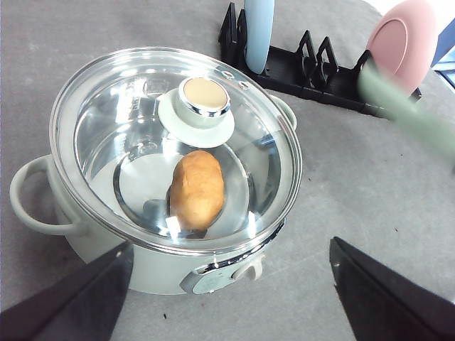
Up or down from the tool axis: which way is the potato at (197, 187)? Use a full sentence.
In gripper coordinates, pointing straight at the potato at (197, 187) requires the gripper to move down.

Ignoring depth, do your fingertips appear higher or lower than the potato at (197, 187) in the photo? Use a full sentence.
The fingertips are lower in the photo.

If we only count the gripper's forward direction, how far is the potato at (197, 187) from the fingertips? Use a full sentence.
Ignoring sideways offset, the potato at (197, 187) is ahead of the fingertips along the gripper's pointing direction by 200 millimetres.

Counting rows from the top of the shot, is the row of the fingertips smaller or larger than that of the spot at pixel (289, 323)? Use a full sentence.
The row number is smaller for the fingertips.

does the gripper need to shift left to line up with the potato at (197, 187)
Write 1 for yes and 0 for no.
1

